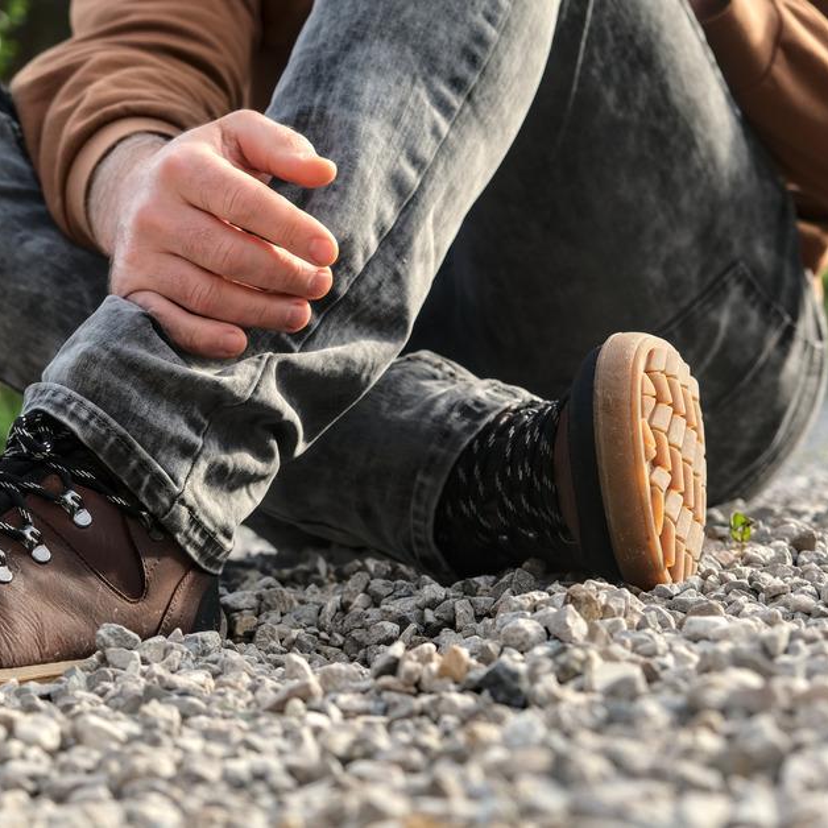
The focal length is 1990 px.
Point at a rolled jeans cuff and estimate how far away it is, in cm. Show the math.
Position in the image: (132, 471)
Edges: (36, 383), (224, 561)
Size in pixels = √((224 − 36)² + (561 − 383)²) = 259 px
Real size ≈ 12.7 cm
Depth = focal length × real size / size in pixels = 1990 × 12.7 / 259 = 97.6 cm
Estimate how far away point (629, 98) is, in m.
1.190
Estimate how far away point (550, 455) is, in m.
1.054
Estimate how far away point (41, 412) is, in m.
0.984
